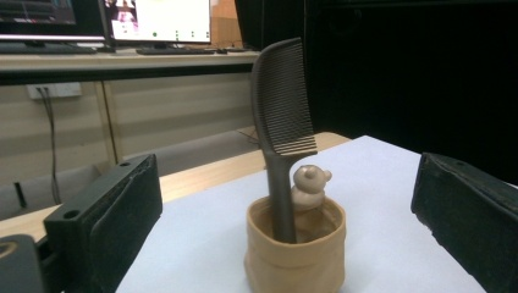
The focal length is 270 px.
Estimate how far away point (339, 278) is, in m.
0.211
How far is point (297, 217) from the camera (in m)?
0.238
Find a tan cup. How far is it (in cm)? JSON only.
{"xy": [301, 267], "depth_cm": 18.0}
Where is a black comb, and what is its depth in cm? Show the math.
Pixel: (279, 97)
Edge pixels: (261, 145), (313, 137)
Size in pixels = sqrt((313 - 261)**2 + (145 - 137)**2) = 53 px
Physical size ~ 4.3 cm
Distance = focal length * physical size / size in pixels = 270 * 4.3 / 53 = 21.9 cm
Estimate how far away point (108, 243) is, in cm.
6.4
